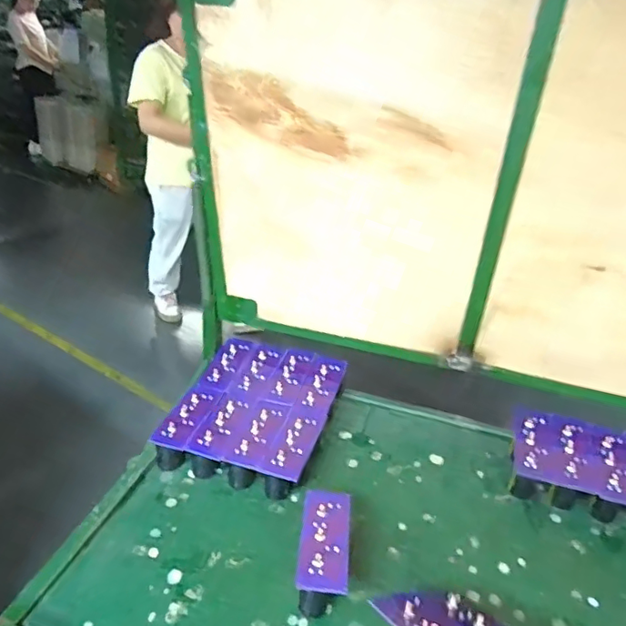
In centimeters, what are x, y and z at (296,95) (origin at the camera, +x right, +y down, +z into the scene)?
(-2.2, -27.7, 68.6)

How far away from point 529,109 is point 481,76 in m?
0.065

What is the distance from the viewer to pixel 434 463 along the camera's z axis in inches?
32.16

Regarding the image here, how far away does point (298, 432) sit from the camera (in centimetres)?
77.4

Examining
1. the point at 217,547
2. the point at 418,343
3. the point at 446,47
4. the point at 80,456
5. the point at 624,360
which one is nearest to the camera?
the point at 446,47

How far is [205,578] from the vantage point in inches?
24.44

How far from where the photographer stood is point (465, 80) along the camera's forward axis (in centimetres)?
60.5

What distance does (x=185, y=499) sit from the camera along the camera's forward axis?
0.726 metres

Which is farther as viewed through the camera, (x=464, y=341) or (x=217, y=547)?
(x=464, y=341)

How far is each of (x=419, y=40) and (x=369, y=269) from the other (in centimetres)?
34.8

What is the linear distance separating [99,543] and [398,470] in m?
0.415

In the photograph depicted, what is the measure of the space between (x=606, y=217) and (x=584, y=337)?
0.175 metres

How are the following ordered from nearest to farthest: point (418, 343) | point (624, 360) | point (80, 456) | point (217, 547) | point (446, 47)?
1. point (446, 47)
2. point (217, 547)
3. point (624, 360)
4. point (418, 343)
5. point (80, 456)

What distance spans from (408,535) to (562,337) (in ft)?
1.146

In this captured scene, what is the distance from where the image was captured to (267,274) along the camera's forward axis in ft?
2.907

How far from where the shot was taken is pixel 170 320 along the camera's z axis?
105.87 inches

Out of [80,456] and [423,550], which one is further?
[80,456]

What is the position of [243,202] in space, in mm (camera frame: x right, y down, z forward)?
(-106, -169, 820)

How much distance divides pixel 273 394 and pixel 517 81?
1.788 ft

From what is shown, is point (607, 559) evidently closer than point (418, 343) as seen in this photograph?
Yes

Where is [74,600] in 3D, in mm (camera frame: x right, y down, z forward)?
(-259, 313, 583)

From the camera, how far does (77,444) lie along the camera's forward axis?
206.8 centimetres

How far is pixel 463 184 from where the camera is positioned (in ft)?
2.219
